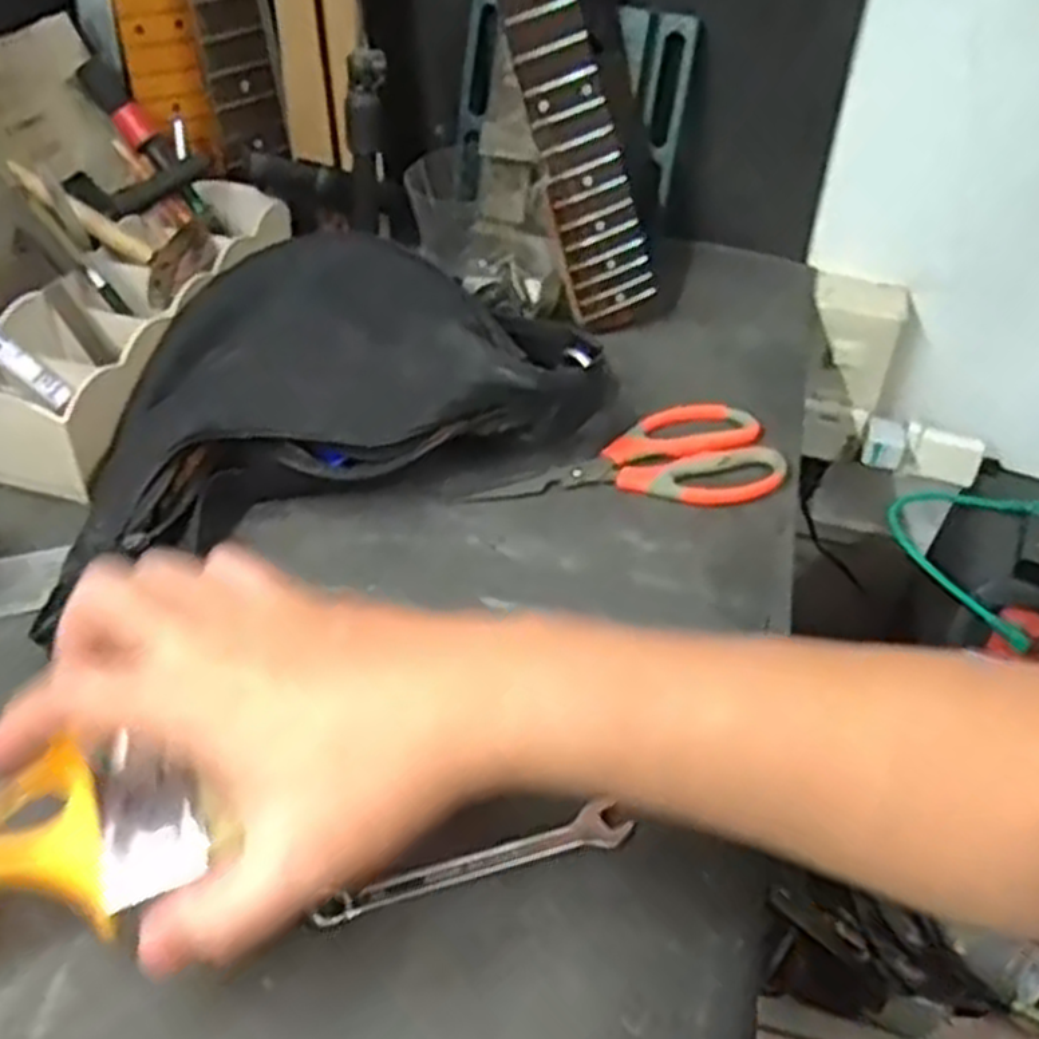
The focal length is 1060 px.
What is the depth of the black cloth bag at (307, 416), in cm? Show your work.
Edges: (33, 623), (608, 386)
Physical size across the view ≈ 35.4 cm
Size in pixels = sqrt((608 - 33)^2 + (623 - 386)^2) = 622 px
Distance = focal length * physical size / size in pixels = 1060 * 35.4 / 622 = 60.3 cm
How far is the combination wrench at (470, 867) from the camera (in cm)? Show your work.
Edges: (315, 910), (635, 820)
Physical size across the view ≈ 13.4 cm
Size in pixels = sqrt((635 - 315)^2 + (910 - 820)^2) = 332 px
Distance = focal length * physical size / size in pixels = 1060 * 13.4 / 332 = 42.8 cm
